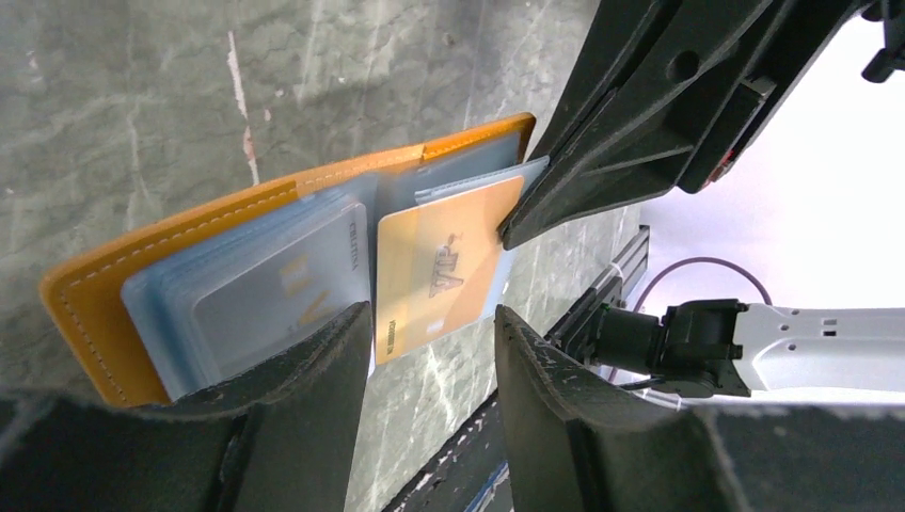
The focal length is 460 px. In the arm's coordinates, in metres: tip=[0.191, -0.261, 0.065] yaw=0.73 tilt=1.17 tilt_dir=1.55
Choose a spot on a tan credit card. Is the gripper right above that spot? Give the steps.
Tan credit card: pixel (438, 239)
Going straight down, the gripper lands at: (386, 304)
Error right in the image ≈ 0.009 m
Error up in the image ≈ 0.023 m
Image right, in the arm's axes = (cos(yaw), sin(yaw)) = (cos(0.73), sin(0.73)) = (0.745, 0.667)
Image up, in the arm's axes = (-sin(yaw), cos(yaw)) = (-0.667, 0.745)
Move = error right × image right + error up × image up = 0.009 × (0.745, 0.667) + 0.023 × (-0.667, 0.745) = (-0.009, 0.023) m
Goal = tip + move = (0.191, -0.261) + (-0.009, 0.023) = (0.182, -0.238) m
Length of the move = √((-0.009)² + 0.023²) = 0.025 m
Lined up (within 0.02 m)? 0.025 ≥ 0.02, so no
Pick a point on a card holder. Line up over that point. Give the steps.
Card holder: pixel (80, 287)
Going straight down, the gripper lands at: (386, 304)
Error right in the image ≈ -0.084 m
Error up in the image ≈ 0.020 m
Image right, in the arm's axes = (cos(yaw), sin(yaw)) = (cos(0.73), sin(0.73)) = (0.745, 0.667)
Image up, in the arm's axes = (-sin(yaw), cos(yaw)) = (-0.667, 0.745)
Move = error right × image right + error up × image up = -0.084 × (0.745, 0.667) + 0.020 × (-0.667, 0.745) = (-0.076, -0.041) m
Goal = tip + move = (0.191, -0.261) + (-0.076, -0.041) = (0.115, -0.302) m
Length of the move = √((-0.076)² + (-0.041)²) = 0.086 m
Lined up before moving (within 0.02 m)? 0.086 ≥ 0.02, so no
